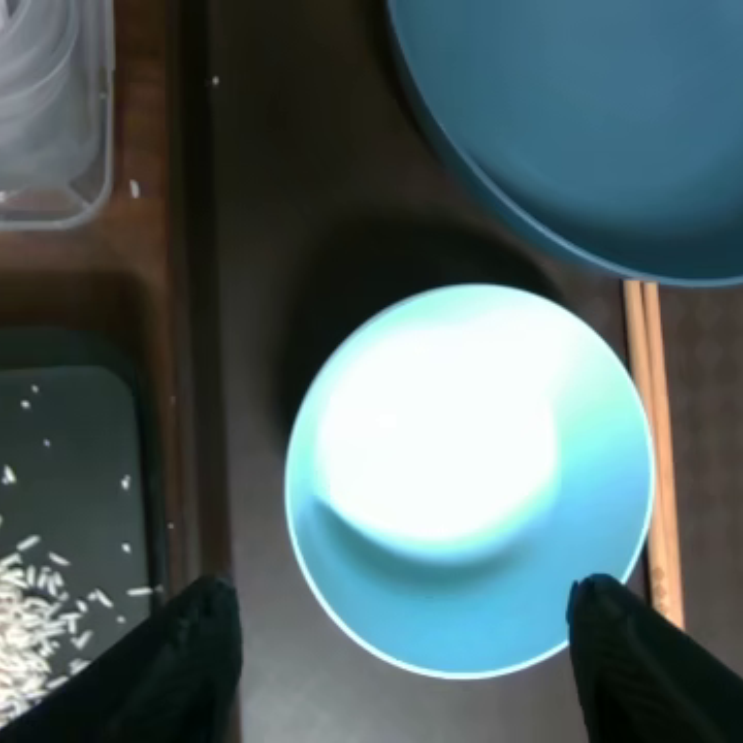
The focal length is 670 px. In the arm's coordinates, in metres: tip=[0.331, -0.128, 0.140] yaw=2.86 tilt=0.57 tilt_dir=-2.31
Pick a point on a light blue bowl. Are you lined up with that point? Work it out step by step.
Light blue bowl: at (444, 564)
Spot straight below the gripper: (300, 505)
Error right in the picture ≈ 0.057 m
Error up in the picture ≈ -0.028 m
Picture right, in the arm's axes = (cos(yaw), sin(yaw)) = (cos(2.86), sin(2.86)) = (-0.961, 0.278)
Picture up, in the arm's axes = (-sin(yaw), cos(yaw)) = (-0.278, -0.961)
Move = error right × picture right + error up × picture up = 0.057 × (-0.961, 0.278) + (-0.028) × (-0.278, -0.961) = (-0.047, 0.043) m
Target = tip + move = (0.331, -0.128) + (-0.047, 0.043) = (0.284, -0.085) m
Length of the move = √((-0.047)² + 0.043²) = 0.064 m
Lined up (within 0.02 m)? 0.064 ≥ 0.02, so no
